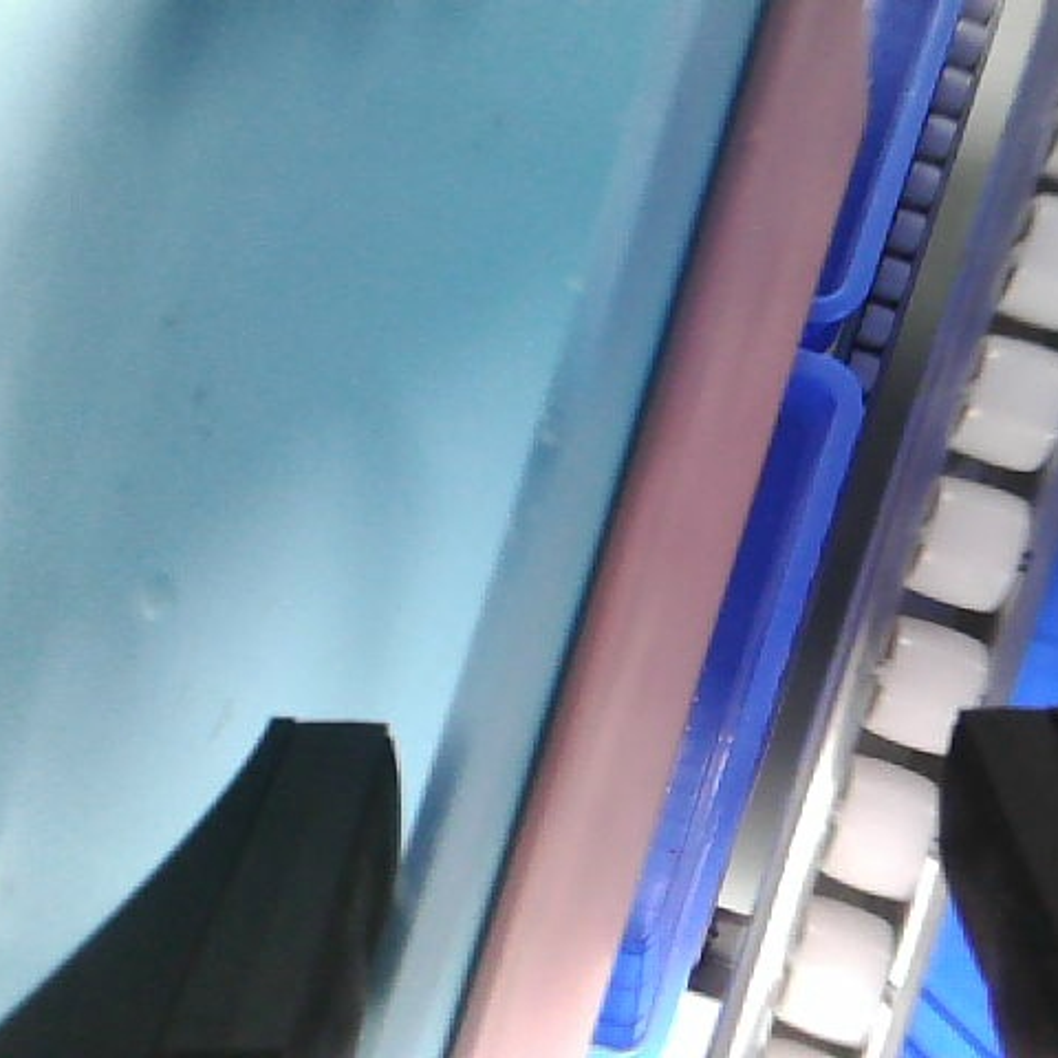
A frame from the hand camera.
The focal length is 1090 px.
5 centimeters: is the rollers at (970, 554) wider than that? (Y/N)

N.

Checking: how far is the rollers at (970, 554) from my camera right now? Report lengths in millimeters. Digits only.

255

